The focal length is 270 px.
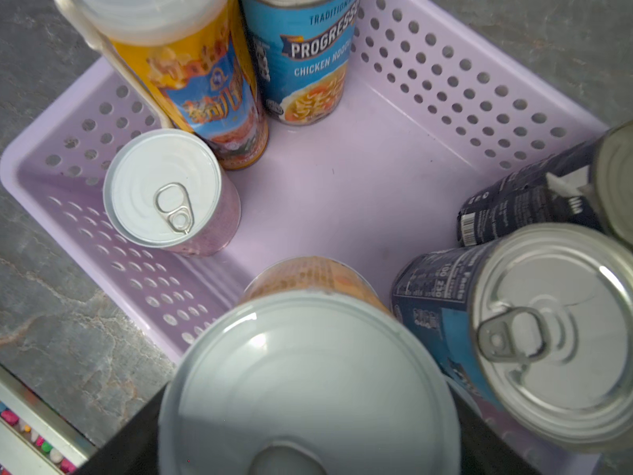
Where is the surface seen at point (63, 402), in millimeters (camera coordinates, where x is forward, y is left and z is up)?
(200, 197, -120)

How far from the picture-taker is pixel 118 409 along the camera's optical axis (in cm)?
20.2

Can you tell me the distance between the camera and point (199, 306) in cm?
19.5

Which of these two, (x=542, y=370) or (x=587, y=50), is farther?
(x=587, y=50)

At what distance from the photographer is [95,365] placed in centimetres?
20.5

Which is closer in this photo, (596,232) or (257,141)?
(596,232)

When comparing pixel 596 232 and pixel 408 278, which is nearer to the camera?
pixel 596 232

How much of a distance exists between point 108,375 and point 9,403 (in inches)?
3.01

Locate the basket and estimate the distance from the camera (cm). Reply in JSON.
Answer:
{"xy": [331, 184], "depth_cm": 23.6}

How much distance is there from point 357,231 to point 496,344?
12.9cm

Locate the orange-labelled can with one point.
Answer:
(306, 370)

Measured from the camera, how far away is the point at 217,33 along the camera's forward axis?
0.118 meters

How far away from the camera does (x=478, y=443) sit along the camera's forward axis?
64mm

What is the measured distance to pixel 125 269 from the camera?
15.9cm

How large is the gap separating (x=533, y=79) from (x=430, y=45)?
0.223 feet

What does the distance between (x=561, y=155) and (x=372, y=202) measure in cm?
12.0

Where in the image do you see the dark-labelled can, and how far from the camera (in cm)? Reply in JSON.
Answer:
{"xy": [562, 329], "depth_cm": 12.0}

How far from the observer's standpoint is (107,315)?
211mm

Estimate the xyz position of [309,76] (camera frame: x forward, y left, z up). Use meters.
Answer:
(0.185, 0.005, 0.105)

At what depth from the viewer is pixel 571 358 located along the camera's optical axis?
0.390 ft
